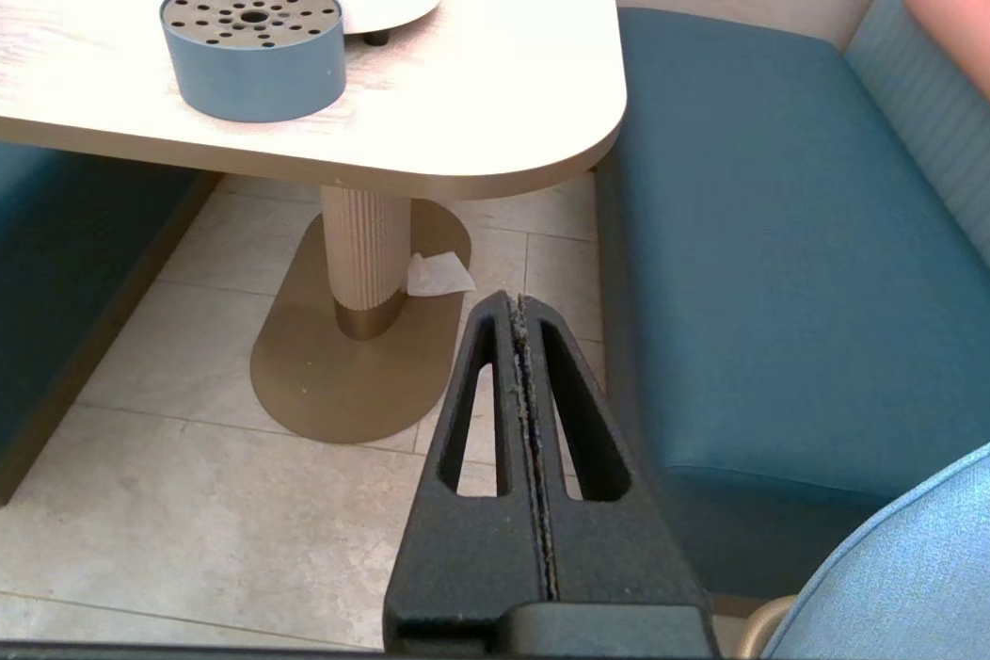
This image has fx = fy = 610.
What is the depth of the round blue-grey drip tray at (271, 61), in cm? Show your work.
Physical size ≈ 11.1 cm
Edge pixels: (172, 61), (343, 61)
Size in pixels = 343 − 172 = 171 px
Distance from the camera = focal length × physical size / size in pixels = 610 × 11.1 / 171 = 39.6 cm
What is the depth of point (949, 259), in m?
0.849
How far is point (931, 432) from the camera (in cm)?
65.8
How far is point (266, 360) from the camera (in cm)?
119.2
